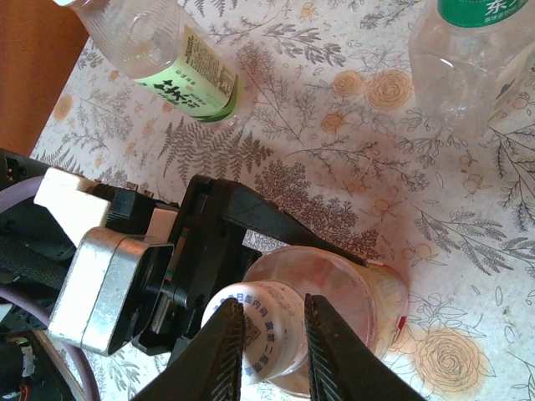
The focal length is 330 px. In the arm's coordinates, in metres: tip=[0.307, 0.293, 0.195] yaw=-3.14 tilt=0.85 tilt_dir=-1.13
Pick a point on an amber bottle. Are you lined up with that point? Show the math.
Amber bottle: at (368, 292)
Where the gripper would land if lowered straight down: (275, 312)
Offset right in the image ≈ 0.018 m
Offset up in the image ≈ 0.005 m
Image right, in the arm's axes = (cos(yaw), sin(yaw)) = (cos(-3.14), sin(-3.14)) = (-1.000, -0.002)
Image up, in the arm's axes = (-sin(yaw), cos(yaw)) = (0.002, -1.000)
Move = offset right * image right + offset up * image up = 0.018 * (-1.000, -0.002) + 0.005 * (0.002, -1.000) = (-0.018, -0.005) m
Goal = tip + move = (0.307, 0.293) + (-0.018, -0.005) = (0.289, 0.288) m
Distance to move = sqrt((-0.018)^2 + (-0.005)^2) = 0.019 m
Lined up (within 0.02 m)? 0.019 < 0.02, so yes
